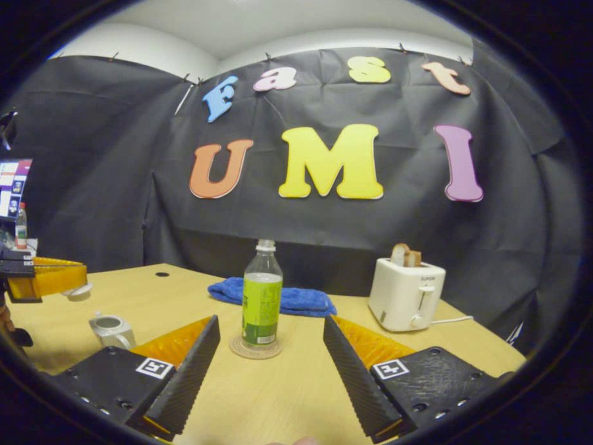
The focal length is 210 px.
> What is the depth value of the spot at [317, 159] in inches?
About 27.8in.
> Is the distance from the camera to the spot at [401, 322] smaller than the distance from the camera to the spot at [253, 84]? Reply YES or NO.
YES.
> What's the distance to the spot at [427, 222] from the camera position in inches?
About 21.9in.
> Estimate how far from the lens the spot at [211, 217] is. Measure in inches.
About 31.5in.
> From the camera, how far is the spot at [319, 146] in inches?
About 28.0in.
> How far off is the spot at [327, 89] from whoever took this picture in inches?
About 29.9in.
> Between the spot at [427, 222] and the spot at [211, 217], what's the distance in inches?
About 31.5in.
